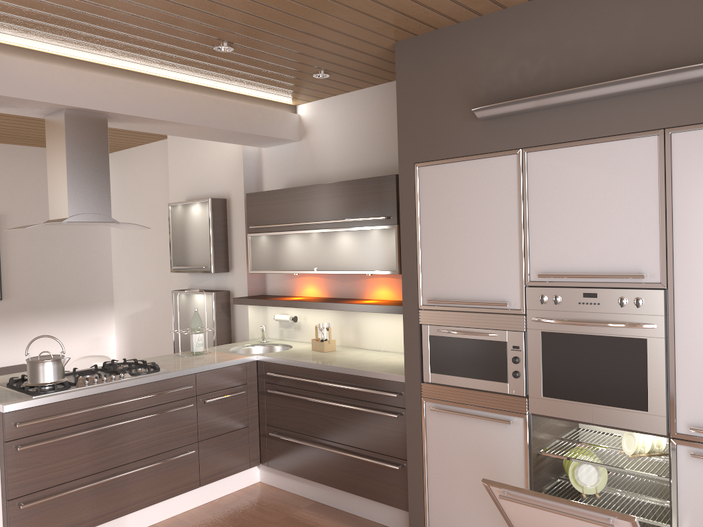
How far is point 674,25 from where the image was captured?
2.36 meters

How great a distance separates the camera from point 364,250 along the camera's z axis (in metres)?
3.81

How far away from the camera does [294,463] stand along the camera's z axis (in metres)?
3.95

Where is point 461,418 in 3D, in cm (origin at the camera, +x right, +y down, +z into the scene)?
(56, 78, 307)

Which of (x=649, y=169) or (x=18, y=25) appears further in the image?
(x=18, y=25)

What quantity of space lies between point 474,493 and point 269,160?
2.93 m

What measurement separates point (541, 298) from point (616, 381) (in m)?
0.46

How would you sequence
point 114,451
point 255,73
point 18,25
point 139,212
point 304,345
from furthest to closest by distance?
1. point 139,212
2. point 304,345
3. point 255,73
4. point 114,451
5. point 18,25

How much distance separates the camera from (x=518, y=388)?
285 centimetres

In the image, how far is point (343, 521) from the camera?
3.61 metres

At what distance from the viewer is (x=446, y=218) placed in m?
3.08

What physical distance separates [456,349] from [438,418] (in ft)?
1.30

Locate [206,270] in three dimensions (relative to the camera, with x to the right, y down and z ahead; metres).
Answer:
(-1.17, 0.06, 4.90)

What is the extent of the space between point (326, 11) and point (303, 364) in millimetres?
2091

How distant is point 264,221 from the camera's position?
441cm

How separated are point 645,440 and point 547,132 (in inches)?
58.3

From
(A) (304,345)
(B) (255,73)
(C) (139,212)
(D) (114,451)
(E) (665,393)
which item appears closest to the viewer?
(E) (665,393)

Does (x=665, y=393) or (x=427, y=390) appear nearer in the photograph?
(x=665, y=393)

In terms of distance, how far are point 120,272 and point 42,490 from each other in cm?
361

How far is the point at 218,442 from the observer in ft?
12.8

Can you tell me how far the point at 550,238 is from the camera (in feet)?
8.95

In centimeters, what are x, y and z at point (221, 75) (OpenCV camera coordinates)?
(-80, -116, 375)
